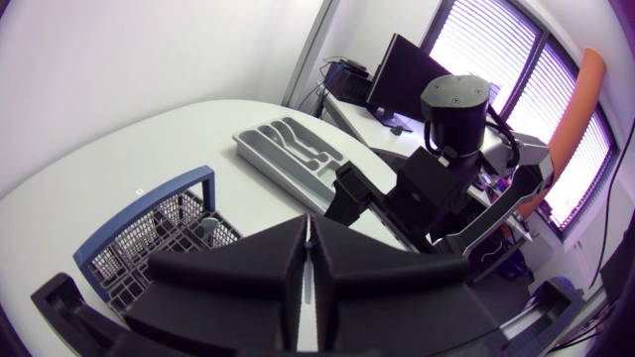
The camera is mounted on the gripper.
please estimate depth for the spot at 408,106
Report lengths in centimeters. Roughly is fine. around 137 cm
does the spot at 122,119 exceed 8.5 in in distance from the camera yep
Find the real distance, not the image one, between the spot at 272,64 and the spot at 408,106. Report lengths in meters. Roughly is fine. around 0.91 m
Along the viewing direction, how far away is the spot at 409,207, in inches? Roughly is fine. around 7 in
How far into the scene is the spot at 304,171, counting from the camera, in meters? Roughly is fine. around 0.62 m
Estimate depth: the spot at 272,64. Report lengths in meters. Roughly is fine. around 1.12 m
